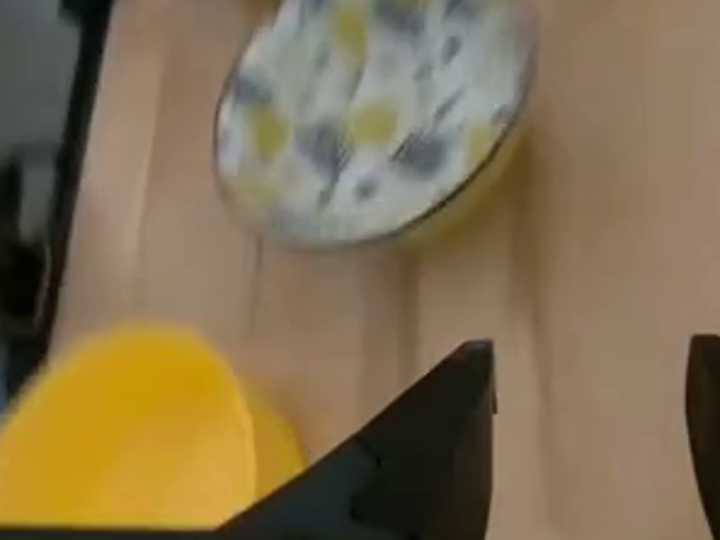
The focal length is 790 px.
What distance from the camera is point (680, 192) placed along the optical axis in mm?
249

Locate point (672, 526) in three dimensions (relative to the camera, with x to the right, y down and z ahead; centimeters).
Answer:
(9.1, 7.6, 21.9)

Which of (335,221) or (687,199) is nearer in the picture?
(687,199)

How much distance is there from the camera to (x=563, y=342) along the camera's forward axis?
0.834 feet

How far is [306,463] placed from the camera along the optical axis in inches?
11.45

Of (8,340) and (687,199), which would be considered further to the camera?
(8,340)

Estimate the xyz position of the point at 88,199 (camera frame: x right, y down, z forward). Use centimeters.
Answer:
(-12.7, -3.4, 40.4)

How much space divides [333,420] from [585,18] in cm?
18.0

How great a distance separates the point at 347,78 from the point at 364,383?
0.119 meters

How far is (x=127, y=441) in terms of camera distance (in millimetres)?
324

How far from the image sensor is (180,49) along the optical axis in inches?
16.12

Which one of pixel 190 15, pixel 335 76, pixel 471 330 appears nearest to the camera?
pixel 471 330

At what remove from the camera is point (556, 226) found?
10.60 inches

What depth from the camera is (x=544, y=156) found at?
28.0 cm

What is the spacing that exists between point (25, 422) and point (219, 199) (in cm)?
11.4

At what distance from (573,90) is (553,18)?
3.6 cm

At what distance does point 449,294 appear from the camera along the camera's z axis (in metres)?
0.283

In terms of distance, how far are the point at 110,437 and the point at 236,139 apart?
0.409 ft

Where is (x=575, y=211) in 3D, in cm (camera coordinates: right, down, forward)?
(7.6, -2.0, 26.7)

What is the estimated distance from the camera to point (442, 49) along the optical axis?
29.8 cm

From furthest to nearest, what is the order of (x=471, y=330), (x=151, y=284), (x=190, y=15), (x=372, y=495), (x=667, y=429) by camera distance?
(x=190, y=15), (x=151, y=284), (x=471, y=330), (x=667, y=429), (x=372, y=495)

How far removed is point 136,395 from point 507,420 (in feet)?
0.470

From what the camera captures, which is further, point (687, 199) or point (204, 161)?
point (204, 161)
